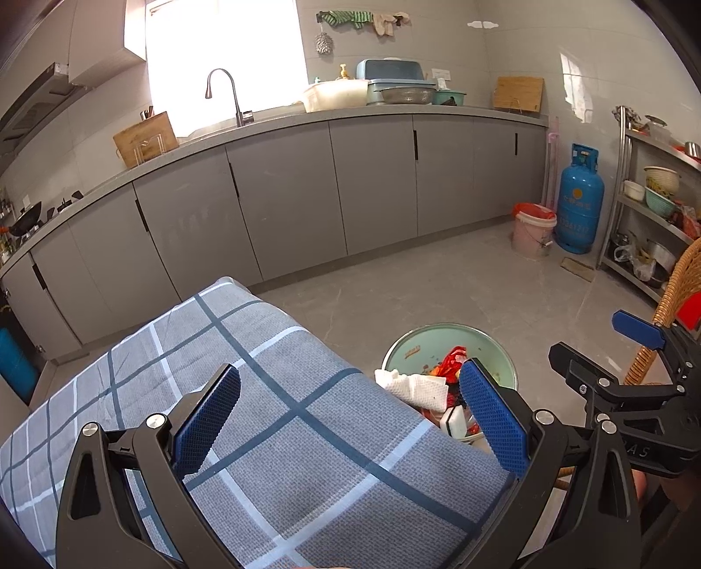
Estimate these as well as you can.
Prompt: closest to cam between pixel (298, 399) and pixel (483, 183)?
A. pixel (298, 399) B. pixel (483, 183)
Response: A. pixel (298, 399)

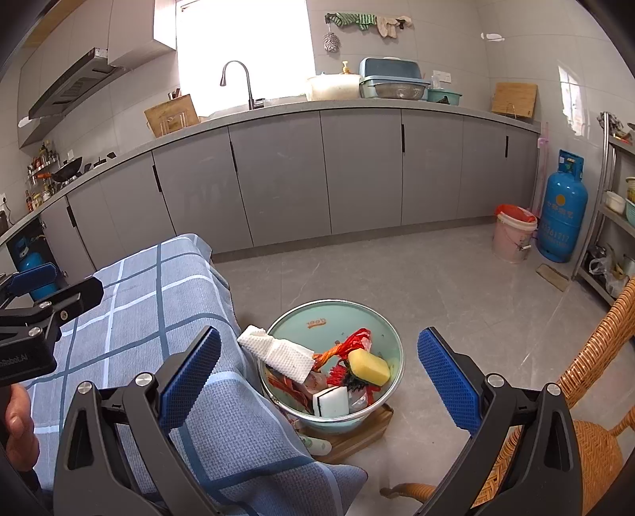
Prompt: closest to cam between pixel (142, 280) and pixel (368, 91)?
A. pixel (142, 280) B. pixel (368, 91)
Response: A. pixel (142, 280)

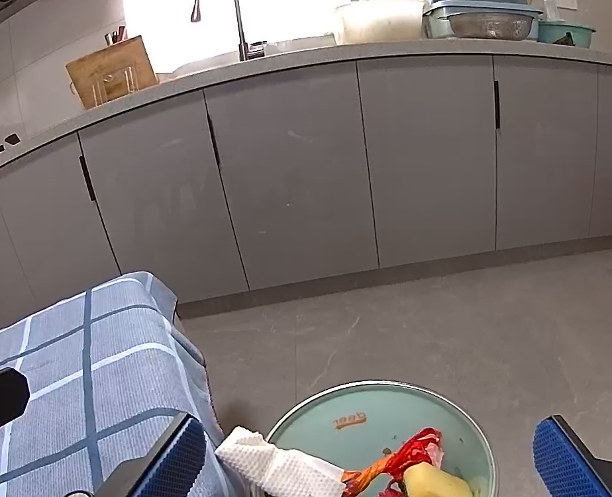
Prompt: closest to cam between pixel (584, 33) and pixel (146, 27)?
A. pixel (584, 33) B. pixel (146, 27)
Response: A. pixel (584, 33)

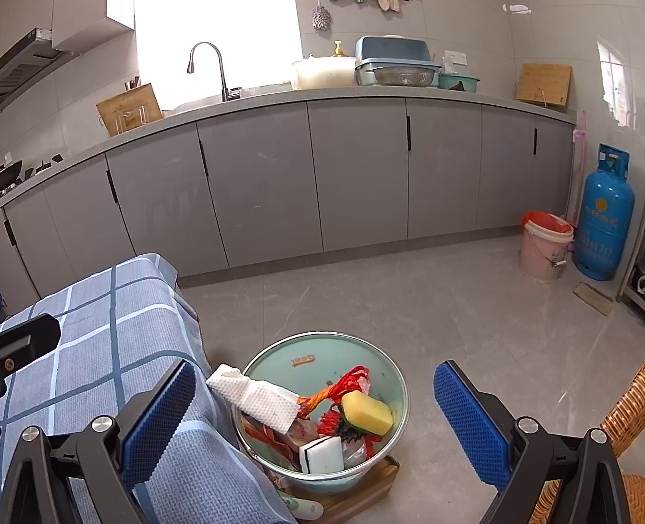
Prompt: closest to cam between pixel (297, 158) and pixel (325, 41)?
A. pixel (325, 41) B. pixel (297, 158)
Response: B. pixel (297, 158)

